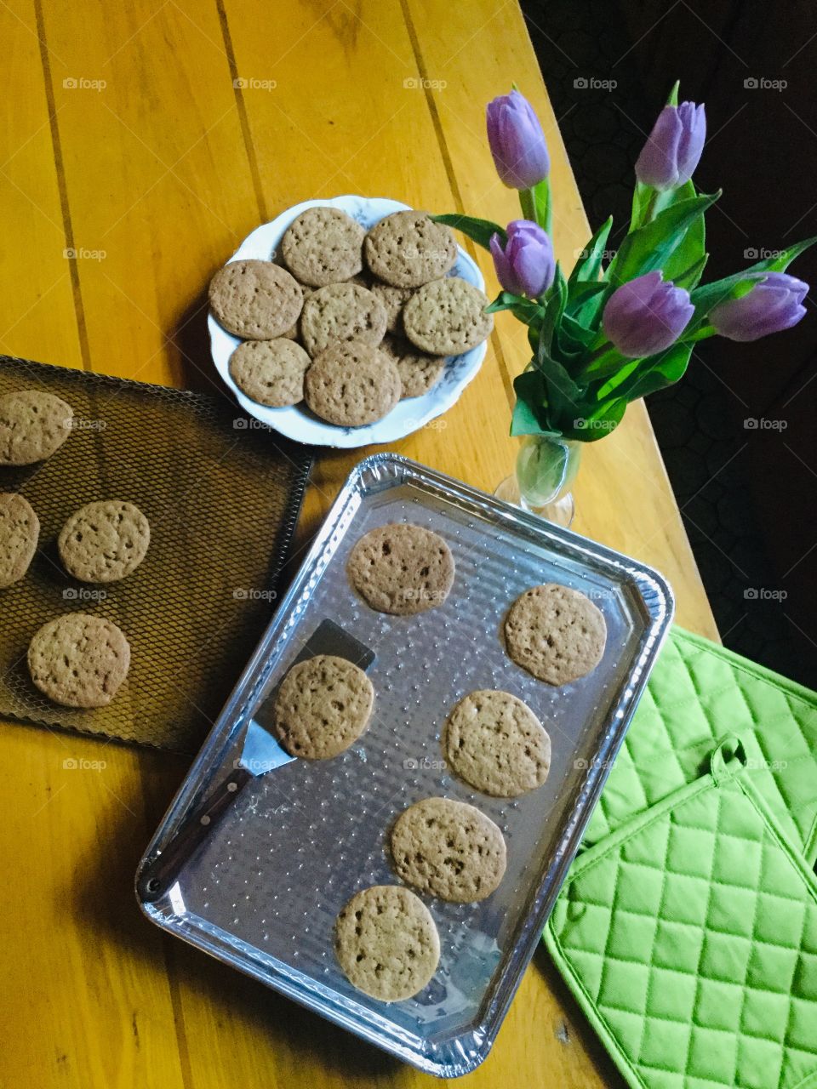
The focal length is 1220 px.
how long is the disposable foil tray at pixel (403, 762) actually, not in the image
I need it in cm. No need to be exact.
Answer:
40cm
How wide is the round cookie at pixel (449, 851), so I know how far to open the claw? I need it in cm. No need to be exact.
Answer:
9cm
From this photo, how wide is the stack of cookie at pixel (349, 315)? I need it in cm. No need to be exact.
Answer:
21cm
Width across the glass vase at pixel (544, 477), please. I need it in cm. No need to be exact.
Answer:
6cm
